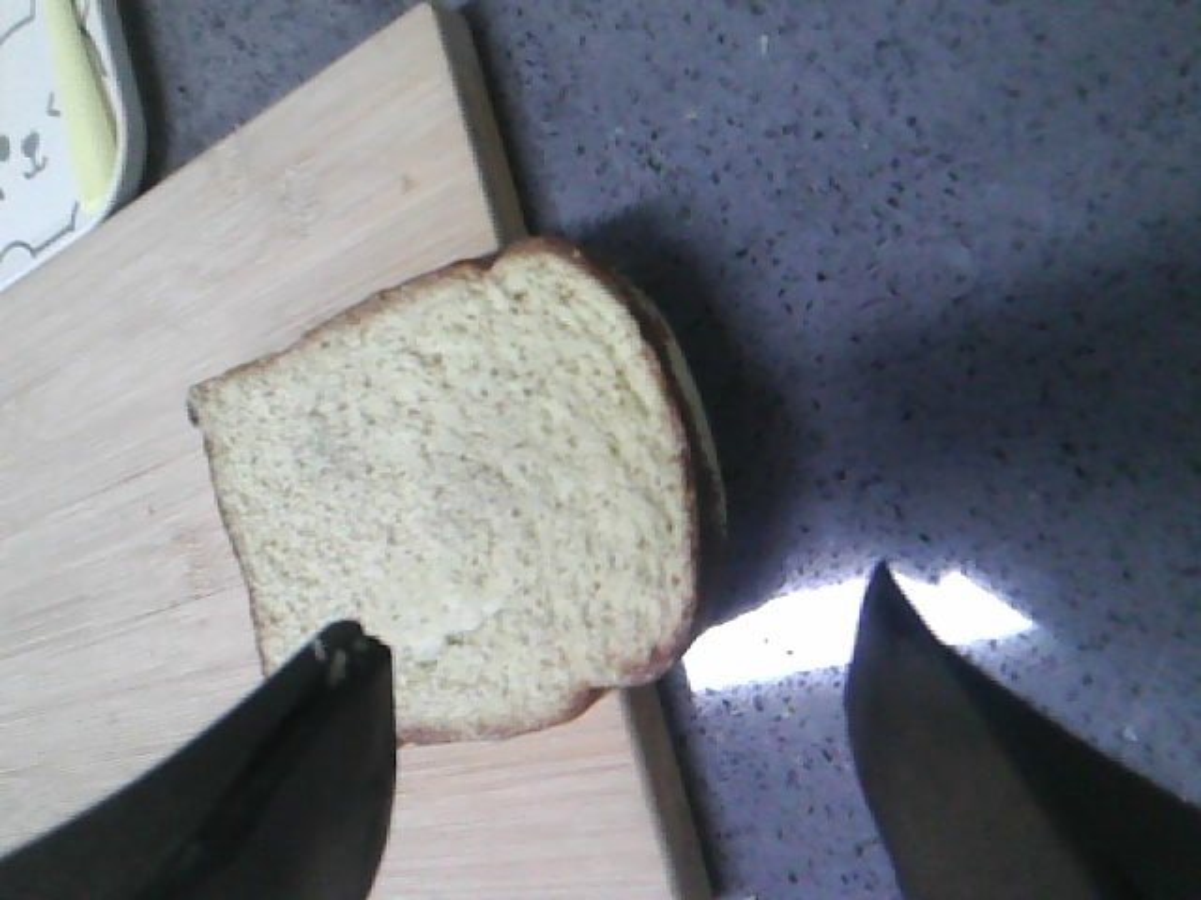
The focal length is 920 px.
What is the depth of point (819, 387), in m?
0.213
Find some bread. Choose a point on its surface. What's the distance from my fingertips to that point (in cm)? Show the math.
Where the fingertips would meet: at (618, 681), depth ~ 11.7 cm
Bread: at (464, 473), depth ~ 22.0 cm
Forward = object depth - fingertip depth = 22.0 - 11.7 = 10.3 cm
Right of the fingertips ~ -3.4 cm
Down from the fingertips ~ -2.1 cm
Total distance = sqrt(forward**2 + right**2 + down**2) = sqrt(10.3**2 + (-3.4)**2 + (-2.1)**2) = 11.0 cm
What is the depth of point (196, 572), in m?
0.298
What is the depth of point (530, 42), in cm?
24.7
